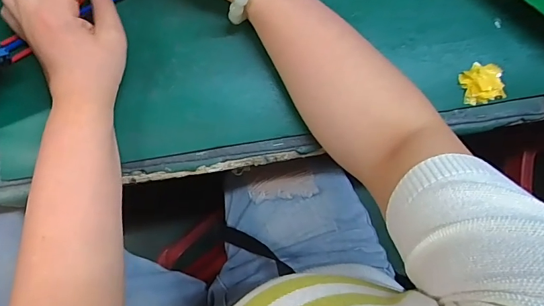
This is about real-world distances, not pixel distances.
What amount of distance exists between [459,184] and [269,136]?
0.179 metres

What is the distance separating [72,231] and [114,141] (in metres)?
0.086

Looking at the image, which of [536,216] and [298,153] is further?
[298,153]

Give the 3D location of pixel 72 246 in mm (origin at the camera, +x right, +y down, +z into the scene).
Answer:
(-152, 71, 297)

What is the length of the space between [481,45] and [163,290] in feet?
1.514

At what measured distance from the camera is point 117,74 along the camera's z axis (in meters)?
0.336

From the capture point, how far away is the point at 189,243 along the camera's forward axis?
90.3 cm

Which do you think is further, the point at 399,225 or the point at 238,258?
the point at 238,258

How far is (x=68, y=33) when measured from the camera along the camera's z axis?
30.0 cm

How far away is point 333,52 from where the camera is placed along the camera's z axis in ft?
1.063

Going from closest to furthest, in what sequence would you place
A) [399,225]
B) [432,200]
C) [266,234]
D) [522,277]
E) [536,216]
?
[522,277] → [536,216] → [432,200] → [399,225] → [266,234]

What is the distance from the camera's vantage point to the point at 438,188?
26.6 centimetres

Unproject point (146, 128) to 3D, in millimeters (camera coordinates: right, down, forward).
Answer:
(-118, -23, 368)

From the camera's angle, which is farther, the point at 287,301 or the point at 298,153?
the point at 298,153

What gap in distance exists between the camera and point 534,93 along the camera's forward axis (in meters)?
0.411

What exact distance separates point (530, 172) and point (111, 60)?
1.030 m

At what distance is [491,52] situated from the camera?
41.6cm

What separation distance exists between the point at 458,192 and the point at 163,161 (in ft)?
0.826

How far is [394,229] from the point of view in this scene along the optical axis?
0.989 feet

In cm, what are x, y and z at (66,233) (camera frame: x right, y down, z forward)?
(-15.7, 6.1, 29.8)

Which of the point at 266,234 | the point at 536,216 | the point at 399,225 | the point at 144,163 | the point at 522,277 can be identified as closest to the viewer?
the point at 522,277

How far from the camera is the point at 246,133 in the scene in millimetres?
378

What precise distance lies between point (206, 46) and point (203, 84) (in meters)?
0.037
